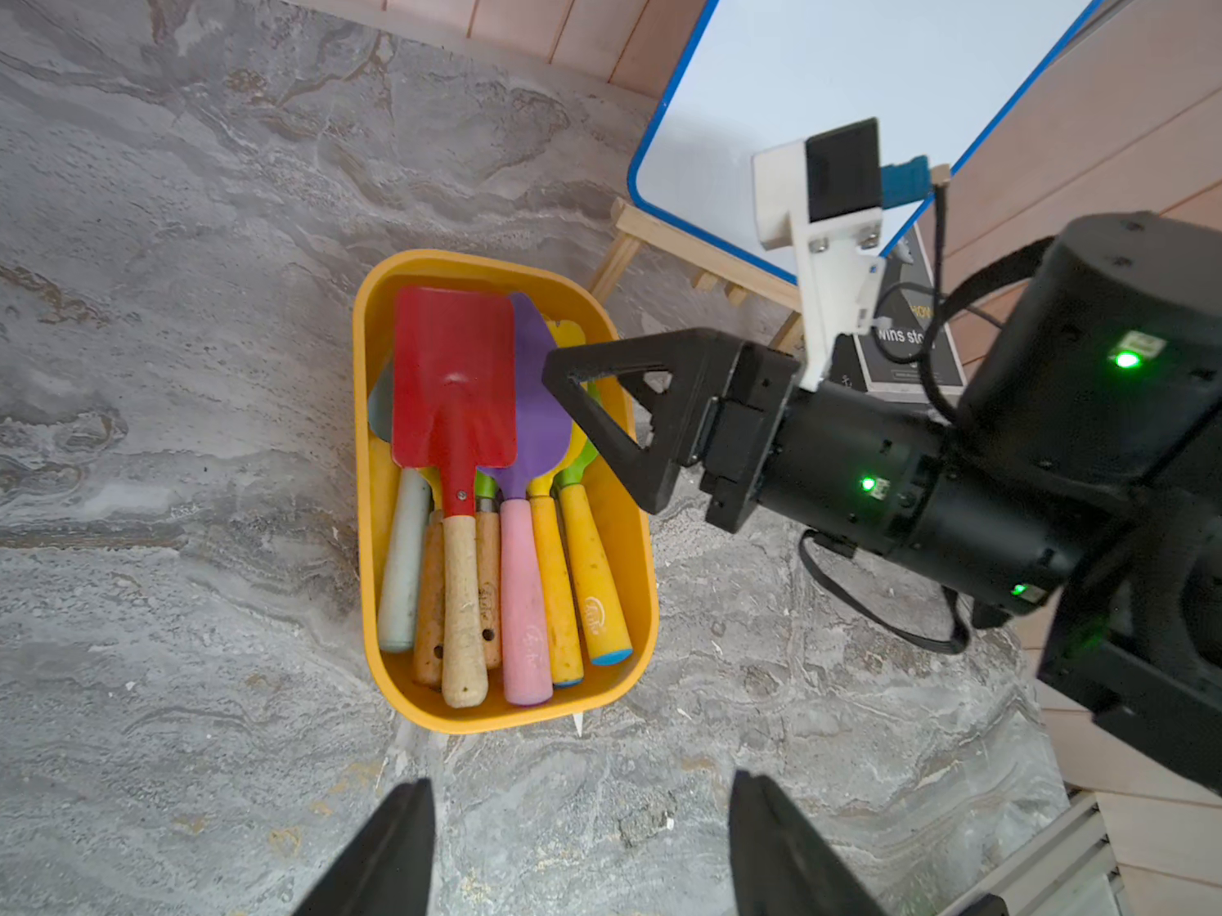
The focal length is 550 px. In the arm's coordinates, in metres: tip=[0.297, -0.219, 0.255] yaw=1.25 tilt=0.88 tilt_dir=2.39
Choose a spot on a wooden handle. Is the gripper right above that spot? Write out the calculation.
Wooden handle: at (462, 617)
Spot straight below the gripper: (381, 715)
Error right in the image ≈ 0.027 m
Error up in the image ≈ 0.046 m
Image right, in the arm's axes = (cos(yaw), sin(yaw)) = (cos(1.25), sin(1.25)) = (0.315, 0.949)
Image up, in the arm's axes = (-sin(yaw), cos(yaw)) = (-0.949, 0.315)
Move = error right × image right + error up × image up = 0.027 × (0.315, 0.949) + 0.046 × (-0.949, 0.315) = (-0.035, 0.040) m
New position = tip + move = (0.297, -0.219) + (-0.035, 0.040) = (0.262, -0.179) m
Distance to move = √((-0.035)² + 0.040²) = 0.053 m
Lined up (within 0.02 m)? 0.053 ≥ 0.02, so no
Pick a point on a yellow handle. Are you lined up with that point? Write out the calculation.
Yellow handle: at (609, 648)
Spot straight below the gripper: (381, 715)
Error right in the image ≈ 0.108 m
Error up in the image ≈ 0.032 m
Image right, in the arm's axes = (cos(yaw), sin(yaw)) = (cos(1.25), sin(1.25)) = (0.315, 0.949)
Image up, in the arm's axes = (-sin(yaw), cos(yaw)) = (-0.949, 0.315)
Move = error right × image right + error up × image up = 0.108 × (0.315, 0.949) + 0.032 × (-0.949, 0.315) = (0.004, 0.113) m
New position = tip + move = (0.297, -0.219) + (0.004, 0.113) = (0.301, -0.106) m
Distance to move = √(0.004² + 0.113²) = 0.113 m
Lined up (within 0.02 m)? 0.113 ≥ 0.02, so no
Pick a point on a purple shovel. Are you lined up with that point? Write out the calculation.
Purple shovel: at (544, 423)
Spot straight below the gripper: (381, 715)
Error right in the image ≈ 0.063 m
Error up in the image ≈ 0.146 m
Image right, in the arm's axes = (cos(yaw), sin(yaw)) = (cos(1.25), sin(1.25)) = (0.315, 0.949)
Image up, in the arm's axes = (-sin(yaw), cos(yaw)) = (-0.949, 0.315)
Move = error right × image right + error up × image up = 0.063 × (0.315, 0.949) + 0.146 × (-0.949, 0.315) = (-0.119, 0.106) m
New position = tip + move = (0.297, -0.219) + (-0.119, 0.106) = (0.178, -0.113) m
Distance to move = √((-0.119)² + 0.106²) = 0.159 m
Lined up (within 0.02 m)? 0.159 ≥ 0.02, so no
